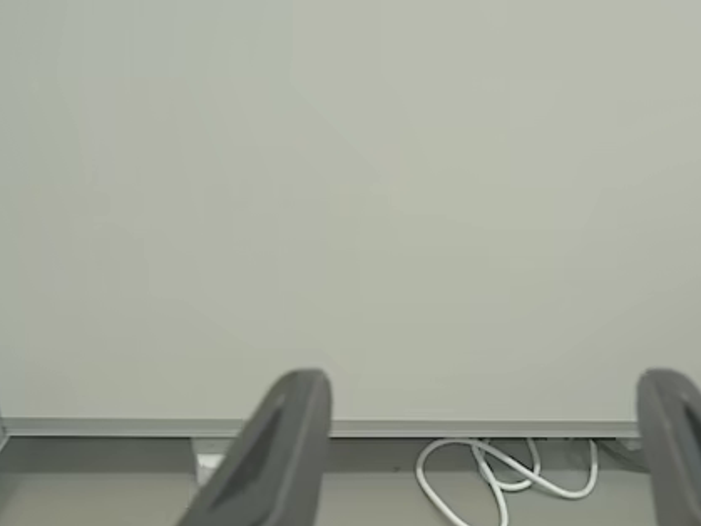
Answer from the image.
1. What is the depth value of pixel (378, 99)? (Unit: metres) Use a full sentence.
Pixel (378, 99) appears at a camera distance of 0.681 metres.
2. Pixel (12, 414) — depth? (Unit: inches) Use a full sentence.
The z-distance from the camera to pixel (12, 414) is 32.7 inches.
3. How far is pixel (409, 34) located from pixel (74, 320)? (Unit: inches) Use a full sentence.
Pixel (409, 34) and pixel (74, 320) sit about 15.3 inches from each other.
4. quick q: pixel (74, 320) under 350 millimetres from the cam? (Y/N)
N
